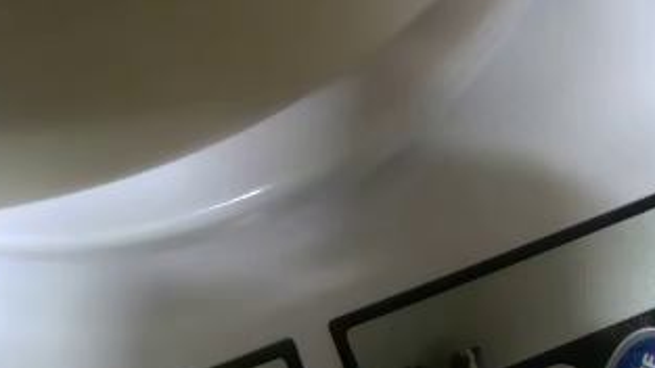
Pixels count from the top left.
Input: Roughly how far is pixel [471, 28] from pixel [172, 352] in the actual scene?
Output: 6.5 cm
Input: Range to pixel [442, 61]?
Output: 10.2 cm
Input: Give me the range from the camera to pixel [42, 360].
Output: 10.4 cm
